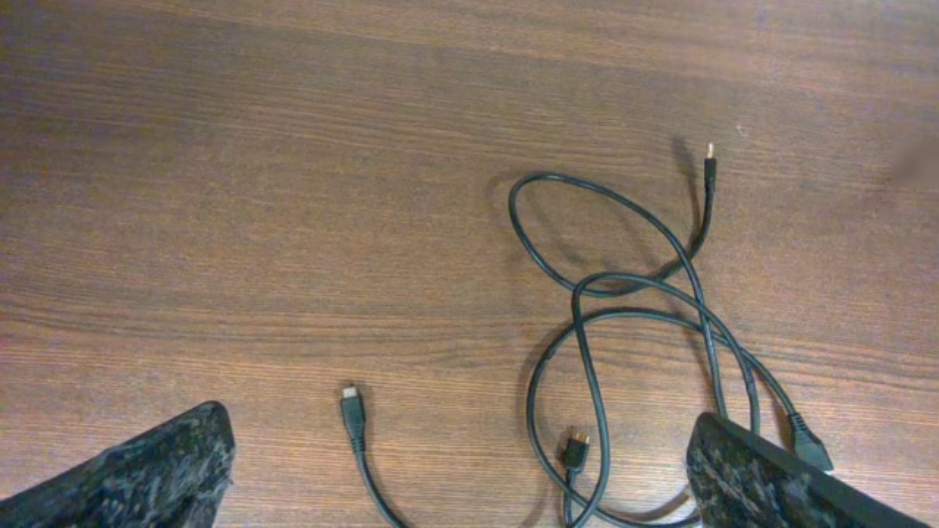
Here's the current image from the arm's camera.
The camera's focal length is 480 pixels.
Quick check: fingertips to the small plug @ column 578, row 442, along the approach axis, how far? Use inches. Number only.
7.3
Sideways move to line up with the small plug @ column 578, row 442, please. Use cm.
right by 8.0
